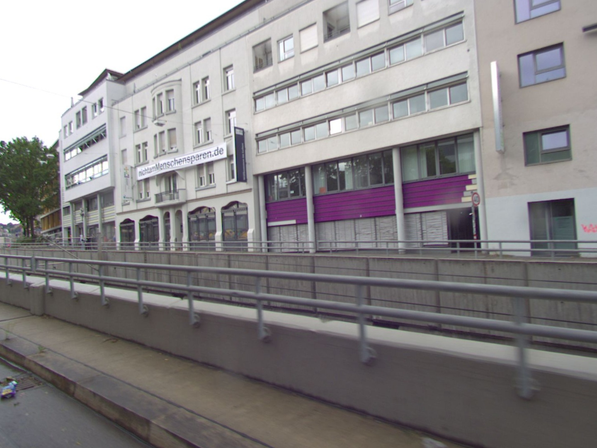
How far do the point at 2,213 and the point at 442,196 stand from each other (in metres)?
75.6

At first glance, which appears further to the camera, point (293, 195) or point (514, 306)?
point (293, 195)

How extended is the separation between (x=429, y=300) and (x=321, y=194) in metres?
17.9

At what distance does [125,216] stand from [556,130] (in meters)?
37.5

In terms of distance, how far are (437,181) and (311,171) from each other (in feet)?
28.8

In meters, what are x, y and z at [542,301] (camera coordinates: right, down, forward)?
(5.30, 1.65, 9.29)

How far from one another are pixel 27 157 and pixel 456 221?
220ft

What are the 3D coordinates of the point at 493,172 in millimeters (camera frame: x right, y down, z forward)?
(9515, -2445, 20727)

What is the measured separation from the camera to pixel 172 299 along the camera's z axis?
18223 millimetres

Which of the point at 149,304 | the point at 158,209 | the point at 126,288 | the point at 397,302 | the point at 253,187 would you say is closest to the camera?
the point at 397,302

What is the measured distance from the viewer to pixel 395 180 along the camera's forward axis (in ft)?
79.2

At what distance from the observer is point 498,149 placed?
765 inches

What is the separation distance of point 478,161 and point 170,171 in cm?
2505

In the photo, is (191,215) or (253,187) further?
(191,215)

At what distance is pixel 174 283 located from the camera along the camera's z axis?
59.0 feet

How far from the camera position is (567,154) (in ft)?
63.2

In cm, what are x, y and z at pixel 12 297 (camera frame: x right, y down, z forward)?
(-567, 142, 790)

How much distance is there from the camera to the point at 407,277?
36.9 feet

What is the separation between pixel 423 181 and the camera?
23.7 meters

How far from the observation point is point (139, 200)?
134 feet

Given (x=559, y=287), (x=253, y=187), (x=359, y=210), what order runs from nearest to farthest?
1. (x=559, y=287)
2. (x=359, y=210)
3. (x=253, y=187)

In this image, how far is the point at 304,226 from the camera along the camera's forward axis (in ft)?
95.0

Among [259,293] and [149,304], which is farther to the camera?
[149,304]
